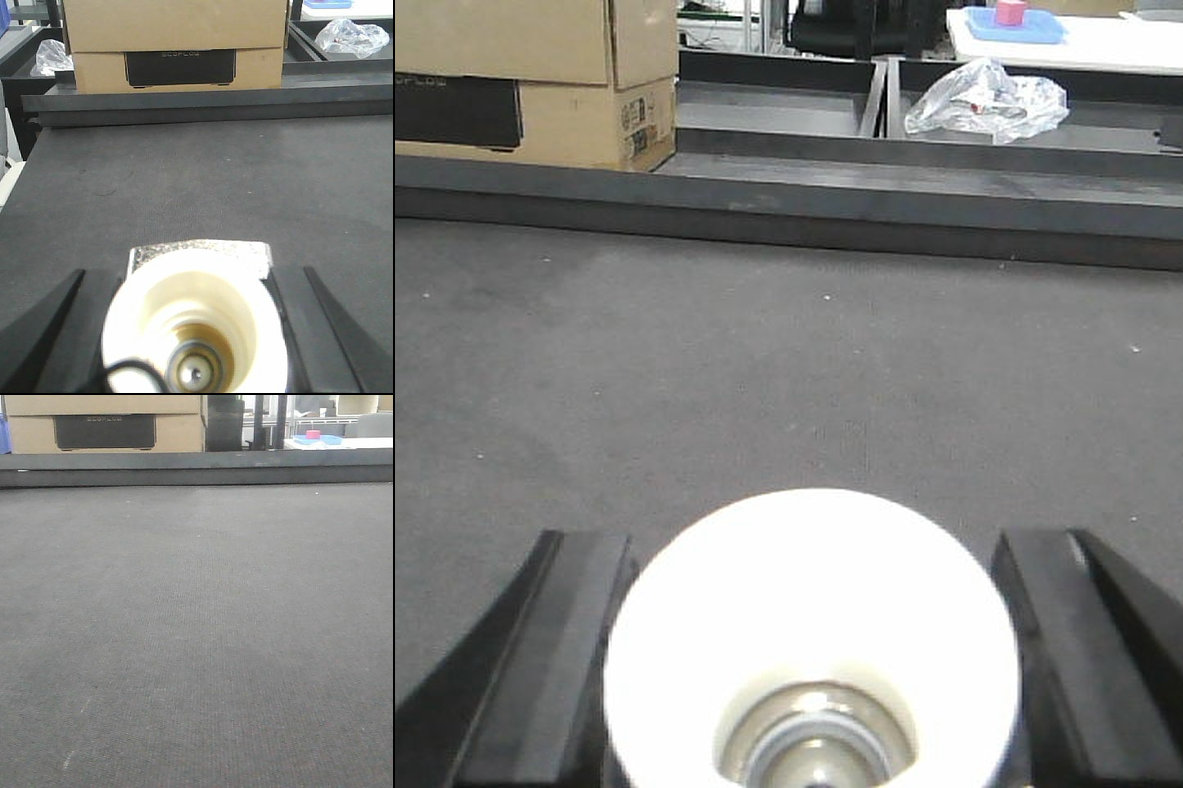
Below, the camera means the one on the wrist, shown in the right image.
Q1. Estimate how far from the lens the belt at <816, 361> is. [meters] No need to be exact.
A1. 0.77 meters

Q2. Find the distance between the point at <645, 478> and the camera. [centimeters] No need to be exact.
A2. 63 centimeters

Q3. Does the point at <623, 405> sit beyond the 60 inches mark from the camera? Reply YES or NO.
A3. NO

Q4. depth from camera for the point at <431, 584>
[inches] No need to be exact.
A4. 21 inches

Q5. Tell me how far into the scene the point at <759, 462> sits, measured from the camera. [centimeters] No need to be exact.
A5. 65 centimeters

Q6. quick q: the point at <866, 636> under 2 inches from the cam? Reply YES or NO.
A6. NO

